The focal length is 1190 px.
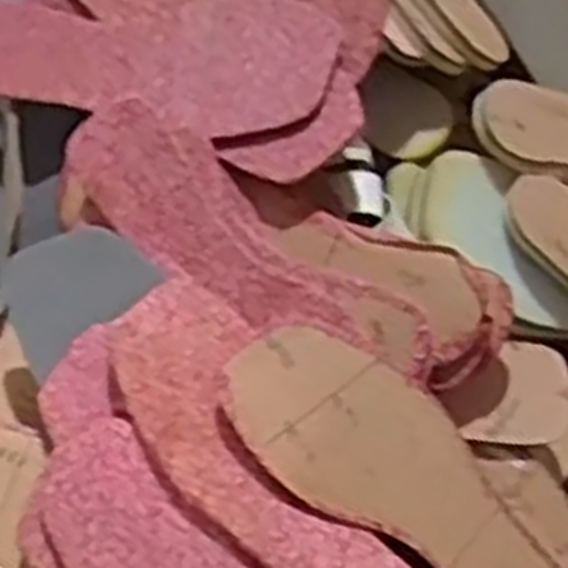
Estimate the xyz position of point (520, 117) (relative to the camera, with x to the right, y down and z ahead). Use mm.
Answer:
(141, -99, 705)

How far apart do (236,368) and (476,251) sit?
0.193 meters

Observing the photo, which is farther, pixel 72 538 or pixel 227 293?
pixel 227 293

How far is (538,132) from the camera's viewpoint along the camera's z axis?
0.717 m

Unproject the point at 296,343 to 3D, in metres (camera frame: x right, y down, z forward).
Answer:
(0.007, 0.030, 0.600)

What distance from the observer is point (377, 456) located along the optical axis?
23.53 inches

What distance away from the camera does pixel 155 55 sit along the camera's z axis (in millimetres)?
701

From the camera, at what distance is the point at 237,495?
0.582m

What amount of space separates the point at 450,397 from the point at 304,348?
0.311 feet

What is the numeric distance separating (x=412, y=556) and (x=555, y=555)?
88 mm

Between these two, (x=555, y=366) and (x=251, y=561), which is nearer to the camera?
(x=251, y=561)

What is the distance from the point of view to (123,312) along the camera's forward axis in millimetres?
635

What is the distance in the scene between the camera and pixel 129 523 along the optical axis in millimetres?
579

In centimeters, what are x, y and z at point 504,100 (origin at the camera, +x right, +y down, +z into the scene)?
(13.0, -10.8, 70.0)

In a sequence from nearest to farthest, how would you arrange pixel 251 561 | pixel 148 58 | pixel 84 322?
pixel 251 561
pixel 84 322
pixel 148 58

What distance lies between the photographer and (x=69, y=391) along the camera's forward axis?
0.619 metres

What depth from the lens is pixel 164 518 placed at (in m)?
0.579

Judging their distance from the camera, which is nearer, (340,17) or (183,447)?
(183,447)

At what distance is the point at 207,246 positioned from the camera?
64.7cm

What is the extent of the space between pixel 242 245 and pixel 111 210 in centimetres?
7.5

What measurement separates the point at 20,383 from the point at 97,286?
7.7cm

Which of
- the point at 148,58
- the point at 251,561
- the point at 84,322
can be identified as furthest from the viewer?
the point at 148,58

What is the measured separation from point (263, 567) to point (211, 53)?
0.292 metres
